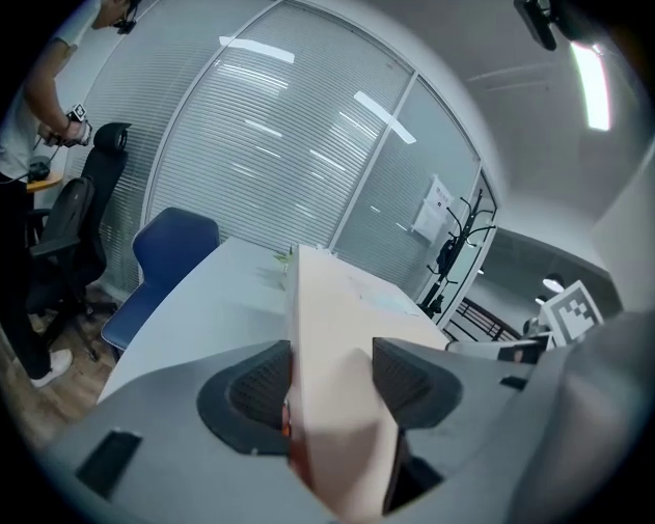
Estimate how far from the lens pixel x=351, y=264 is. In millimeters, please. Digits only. 1009
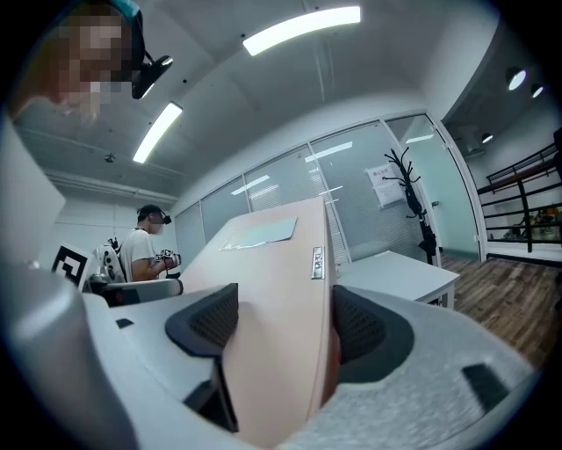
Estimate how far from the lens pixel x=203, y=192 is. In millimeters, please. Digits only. 2238
